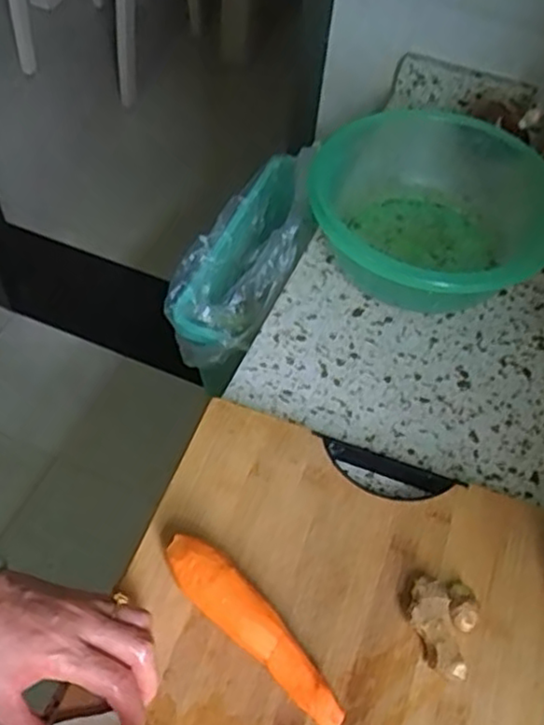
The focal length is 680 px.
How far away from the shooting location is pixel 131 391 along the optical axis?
1508 millimetres

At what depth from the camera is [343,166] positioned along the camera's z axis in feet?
2.381

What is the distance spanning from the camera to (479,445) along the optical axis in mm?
561

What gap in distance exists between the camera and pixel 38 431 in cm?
147.6

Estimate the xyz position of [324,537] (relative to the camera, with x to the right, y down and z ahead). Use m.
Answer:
(0.037, 0.127, 0.478)

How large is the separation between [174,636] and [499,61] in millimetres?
712

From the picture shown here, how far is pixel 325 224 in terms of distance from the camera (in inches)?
24.06

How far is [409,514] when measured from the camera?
491mm

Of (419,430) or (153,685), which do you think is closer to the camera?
(153,685)

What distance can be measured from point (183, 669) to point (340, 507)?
0.161m

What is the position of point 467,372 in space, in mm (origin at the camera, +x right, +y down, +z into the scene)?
(171, 12, 608)

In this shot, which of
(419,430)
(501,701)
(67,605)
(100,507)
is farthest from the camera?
(100,507)

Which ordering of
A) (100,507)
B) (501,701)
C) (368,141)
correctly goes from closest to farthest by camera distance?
(501,701) → (368,141) → (100,507)

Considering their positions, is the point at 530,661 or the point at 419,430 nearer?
the point at 530,661

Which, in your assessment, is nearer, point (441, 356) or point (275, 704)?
point (275, 704)

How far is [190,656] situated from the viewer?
42.0 cm

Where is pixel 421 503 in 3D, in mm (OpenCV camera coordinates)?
(109, 105, 497)

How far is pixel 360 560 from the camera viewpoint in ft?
1.527

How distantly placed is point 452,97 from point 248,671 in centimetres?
67.7

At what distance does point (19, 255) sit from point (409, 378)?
1.347 m

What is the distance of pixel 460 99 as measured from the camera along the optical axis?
820 millimetres

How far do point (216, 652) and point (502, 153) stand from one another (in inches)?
21.41

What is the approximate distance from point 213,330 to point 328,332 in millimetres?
128
